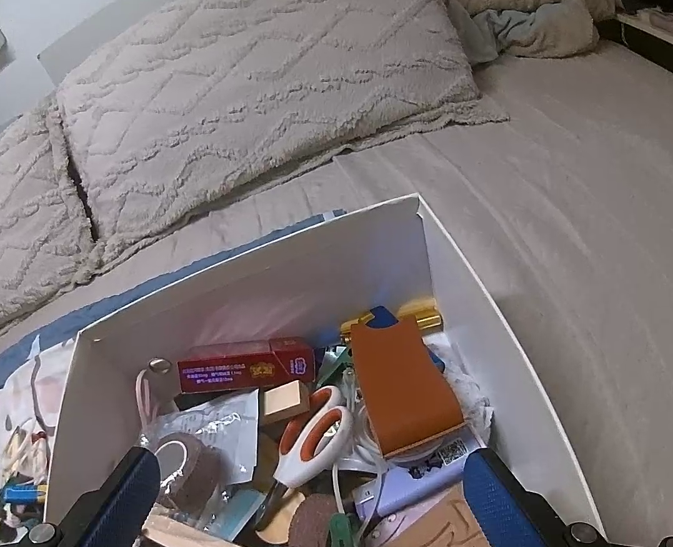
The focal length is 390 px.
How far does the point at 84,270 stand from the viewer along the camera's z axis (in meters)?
0.523

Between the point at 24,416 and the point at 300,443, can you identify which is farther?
the point at 24,416

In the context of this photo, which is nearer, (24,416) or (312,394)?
(312,394)

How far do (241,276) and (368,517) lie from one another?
16.5 centimetres

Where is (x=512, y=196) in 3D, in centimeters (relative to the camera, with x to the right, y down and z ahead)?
(18.9, -8.9, 38.3)

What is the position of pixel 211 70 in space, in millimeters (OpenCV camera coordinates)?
(-175, -310, 495)

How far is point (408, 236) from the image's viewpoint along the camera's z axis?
24.8cm

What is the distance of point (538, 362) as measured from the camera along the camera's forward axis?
252mm

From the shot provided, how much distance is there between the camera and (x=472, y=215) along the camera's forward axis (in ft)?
1.241

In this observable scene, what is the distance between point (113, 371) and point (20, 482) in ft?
0.590

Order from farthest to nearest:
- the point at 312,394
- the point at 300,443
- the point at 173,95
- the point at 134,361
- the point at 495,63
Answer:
1. the point at 495,63
2. the point at 173,95
3. the point at 134,361
4. the point at 312,394
5. the point at 300,443

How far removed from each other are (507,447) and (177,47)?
640mm

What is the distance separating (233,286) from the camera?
0.818 feet

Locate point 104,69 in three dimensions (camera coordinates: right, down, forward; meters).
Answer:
(-0.372, -0.365, 0.498)

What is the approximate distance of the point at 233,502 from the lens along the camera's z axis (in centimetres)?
18.5

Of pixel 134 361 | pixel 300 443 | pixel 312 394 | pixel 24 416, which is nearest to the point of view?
pixel 300 443

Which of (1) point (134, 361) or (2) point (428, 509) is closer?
(2) point (428, 509)

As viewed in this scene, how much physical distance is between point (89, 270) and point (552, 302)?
61.3cm

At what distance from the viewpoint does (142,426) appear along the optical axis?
9.52 inches

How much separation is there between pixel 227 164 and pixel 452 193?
0.303 metres

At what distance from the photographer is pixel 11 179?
0.499m

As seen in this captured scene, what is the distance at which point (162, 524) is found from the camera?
0.166m

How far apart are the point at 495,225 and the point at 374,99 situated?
265mm
